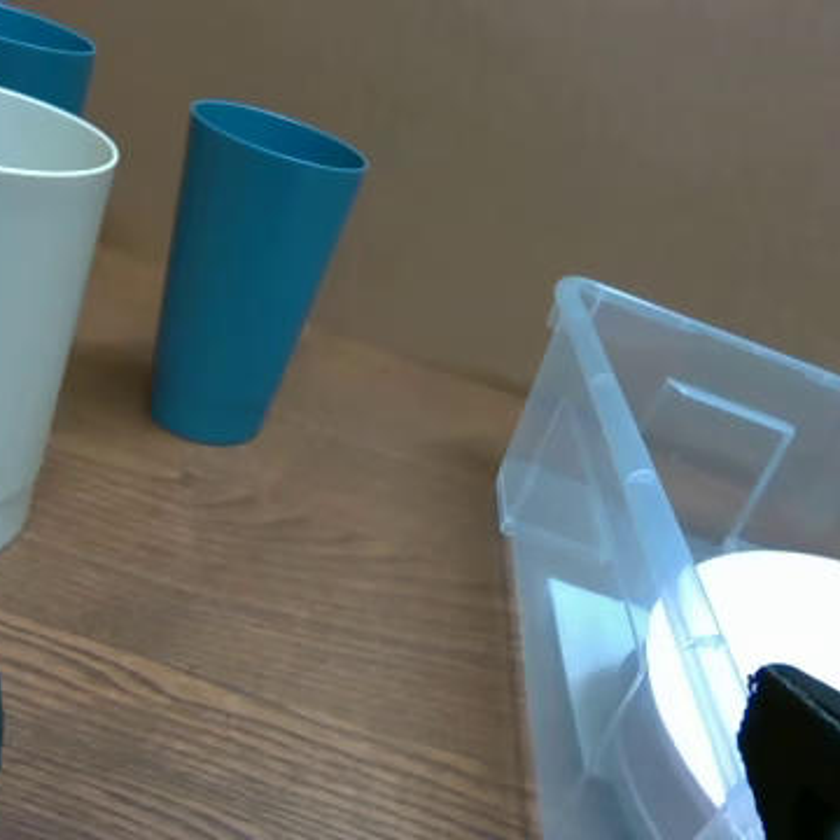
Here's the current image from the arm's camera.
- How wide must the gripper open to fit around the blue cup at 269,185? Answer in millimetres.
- 75 mm
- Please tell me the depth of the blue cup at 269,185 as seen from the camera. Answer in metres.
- 0.340 m
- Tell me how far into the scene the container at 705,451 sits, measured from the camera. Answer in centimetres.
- 46.9 cm
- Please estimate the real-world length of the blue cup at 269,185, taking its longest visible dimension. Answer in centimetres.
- 18.0 cm
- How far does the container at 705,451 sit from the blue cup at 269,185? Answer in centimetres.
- 30.9 cm
